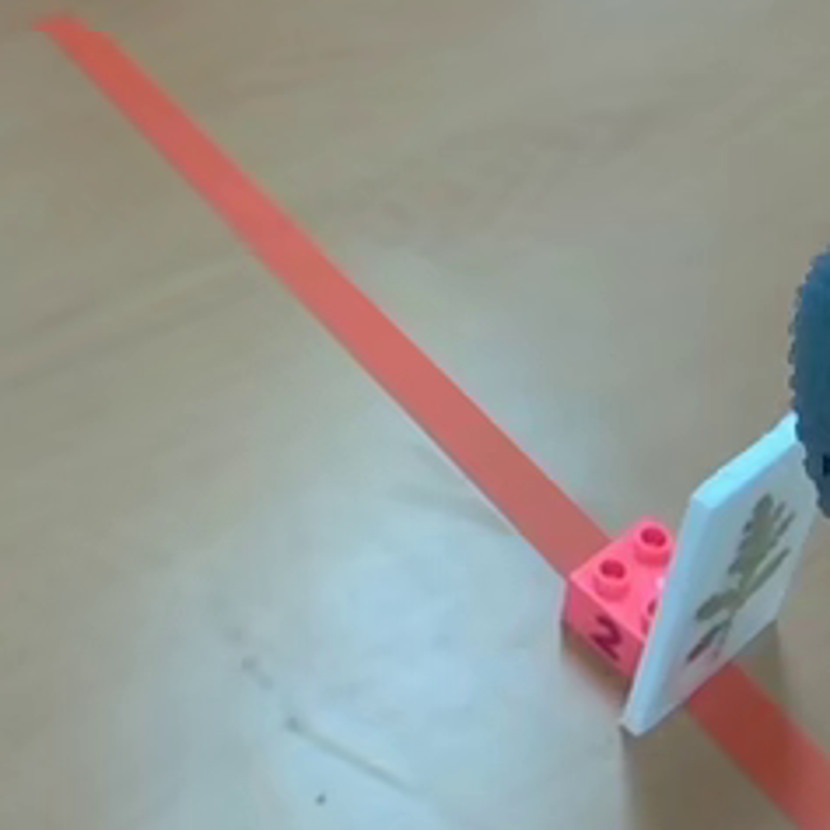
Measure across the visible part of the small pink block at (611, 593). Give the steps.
True size: about 3.3 cm
Edges: (596, 648), (631, 527)
Size in pixels = sqrt((631 - 596)^2 + (648 - 527)^2) = 126 px
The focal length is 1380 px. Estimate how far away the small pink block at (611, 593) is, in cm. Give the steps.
Distance = focal length * true size / size in pixels = 1380 * 3.3 / 126 = 36.1 cm
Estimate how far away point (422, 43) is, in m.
0.58
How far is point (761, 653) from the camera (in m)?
0.36
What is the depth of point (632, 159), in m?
0.52
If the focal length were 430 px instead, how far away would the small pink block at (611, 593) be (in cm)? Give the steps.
Distance = focal length * true size / size in pixels = 430 * 3.3 / 126 = 11.3 cm
